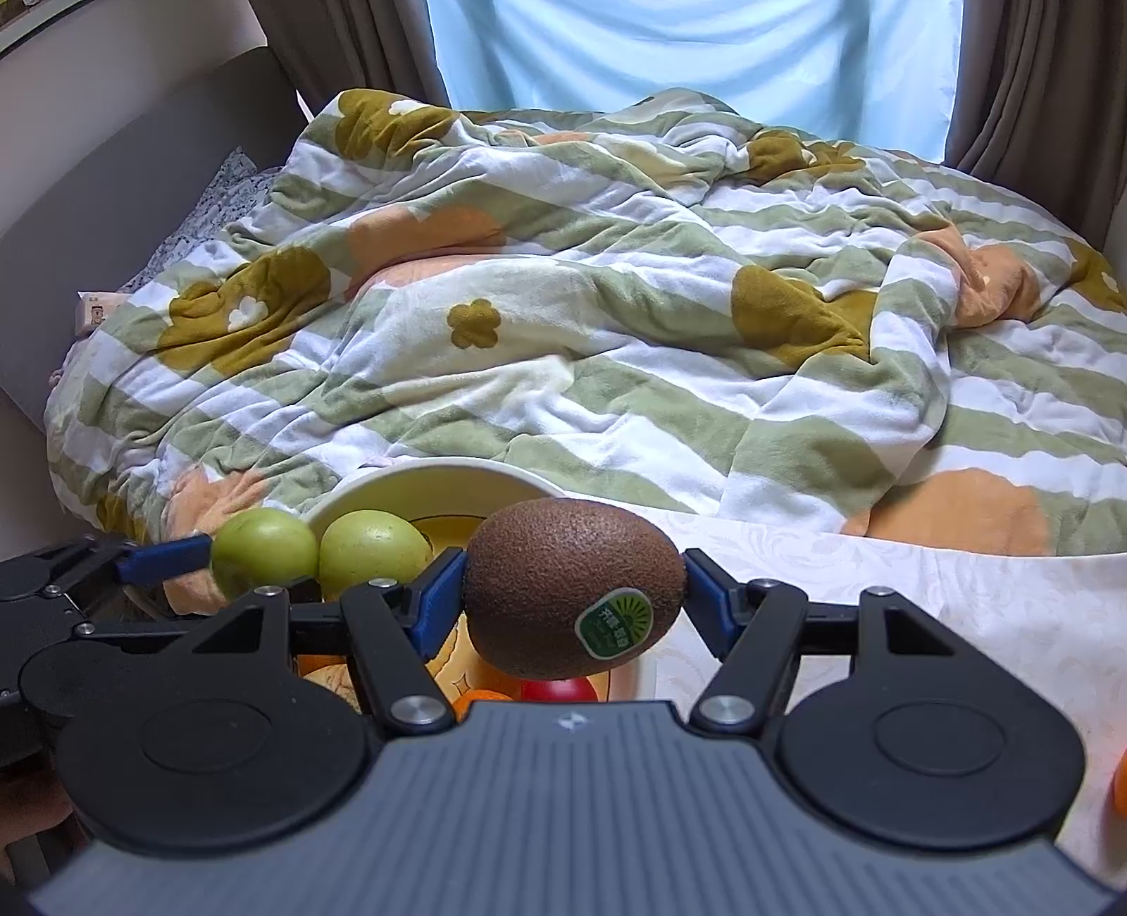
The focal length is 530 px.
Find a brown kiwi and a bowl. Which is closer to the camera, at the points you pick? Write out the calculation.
Brown kiwi: at (569, 586), depth ≈ 11.3 cm
Bowl: at (444, 497), depth ≈ 25.4 cm
Comparison: 11.3 < 25.4
Answer: brown kiwi
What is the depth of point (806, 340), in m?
0.510
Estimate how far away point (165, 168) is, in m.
0.787
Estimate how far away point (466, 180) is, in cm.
66.0
